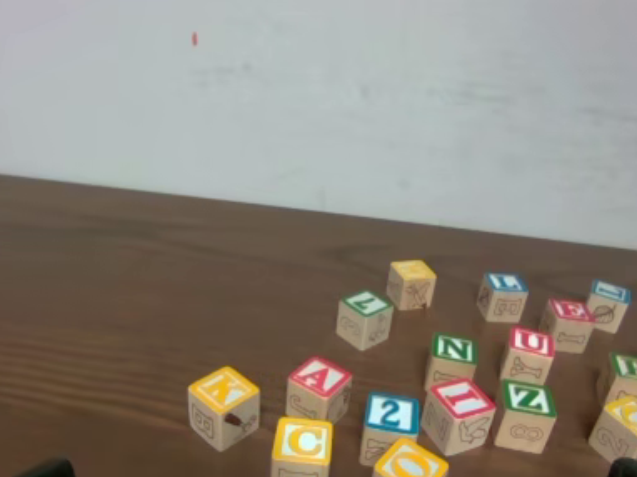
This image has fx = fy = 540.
What's the actual width across the wooden cube at 459,407? Answer: 46 mm
Please determine how far apart the wooden cube at 459,407 and the wooden block at 304,434 are. Answer: 93 mm
How far off is the wooden cube at 459,407 from whoever took this picture? Answer: 313 mm
